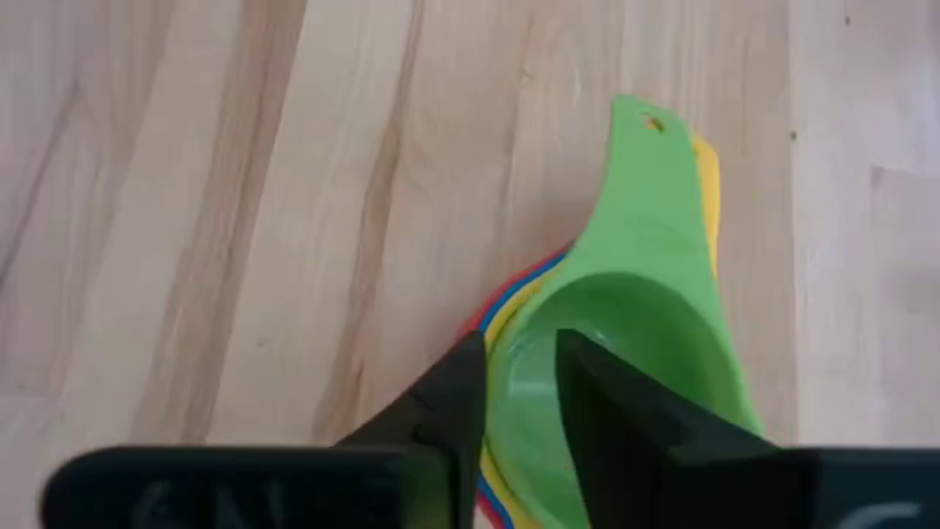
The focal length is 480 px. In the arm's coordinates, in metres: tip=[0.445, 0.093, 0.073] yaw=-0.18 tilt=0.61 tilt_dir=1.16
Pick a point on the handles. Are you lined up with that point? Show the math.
Handles: pixel (517, 346)
Going straight down, the gripper lands at: (514, 348)
Offset right in the image ≈ 0.003 m
Offset up in the image ≈ 0.002 m
Image right, in the arm's axes = (cos(yaw), sin(yaw)) = (cos(-0.18), sin(-0.18)) = (0.984, -0.179)
Image up, in the arm's axes = (-sin(yaw), cos(yaw)) = (0.179, 0.984)
Move = offset right × image right + offset up × image up = 0.003 × (0.984, -0.179) + 0.002 × (0.179, 0.984) = (0.003, 0.001) m
Target = tip + move = (0.445, 0.093) + (0.003, 0.001) = (0.448, 0.094) m
Distance to move = √(0.003² + 0.001²) = 0.003 m
Lined up (within 0.02 m)? 0.003 < 0.02, so yes
